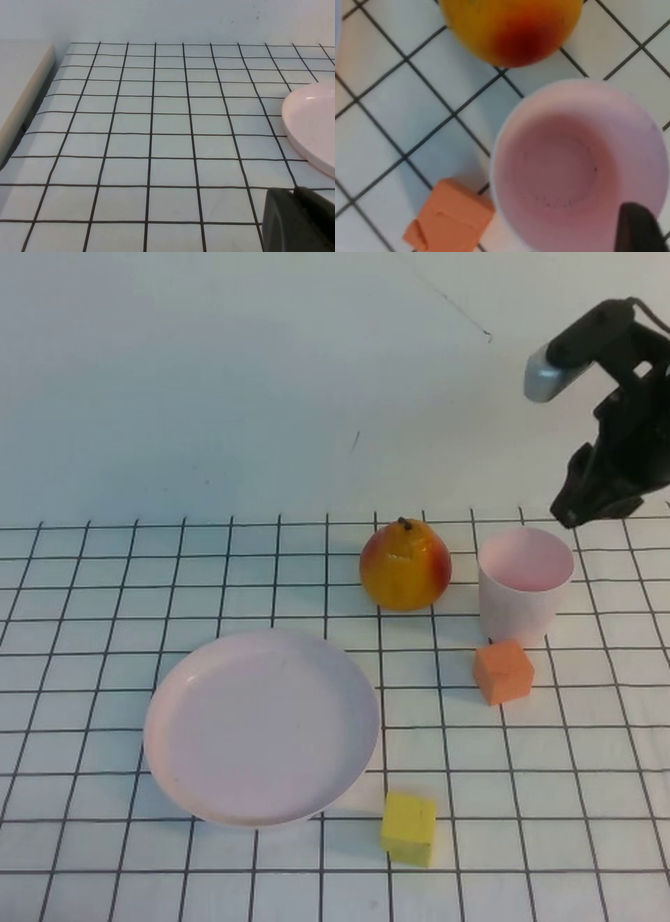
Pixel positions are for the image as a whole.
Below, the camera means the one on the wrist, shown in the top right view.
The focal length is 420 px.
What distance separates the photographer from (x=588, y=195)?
0.973ft

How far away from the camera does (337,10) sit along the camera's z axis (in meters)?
0.309

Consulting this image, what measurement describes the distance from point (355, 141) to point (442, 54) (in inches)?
3.54

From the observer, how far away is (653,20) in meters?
0.314

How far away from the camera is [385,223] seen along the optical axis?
0.990 ft

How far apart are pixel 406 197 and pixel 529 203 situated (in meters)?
0.088

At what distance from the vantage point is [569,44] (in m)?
0.312

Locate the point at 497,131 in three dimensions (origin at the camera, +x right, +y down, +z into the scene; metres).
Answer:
(-0.003, 0.004, 0.307)

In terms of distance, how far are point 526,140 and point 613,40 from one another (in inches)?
4.02

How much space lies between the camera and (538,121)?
28.0cm

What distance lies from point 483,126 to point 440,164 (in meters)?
0.041

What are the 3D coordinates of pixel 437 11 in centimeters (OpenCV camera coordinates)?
(-4.9, -8.6, 31.5)

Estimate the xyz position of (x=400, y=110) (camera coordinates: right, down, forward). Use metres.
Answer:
(-0.075, -0.012, 0.309)

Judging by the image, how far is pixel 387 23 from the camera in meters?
0.314

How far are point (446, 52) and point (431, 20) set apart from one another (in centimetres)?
2.7

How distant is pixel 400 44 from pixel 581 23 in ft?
0.449

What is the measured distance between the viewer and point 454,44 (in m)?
0.313

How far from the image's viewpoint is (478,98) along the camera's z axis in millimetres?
309
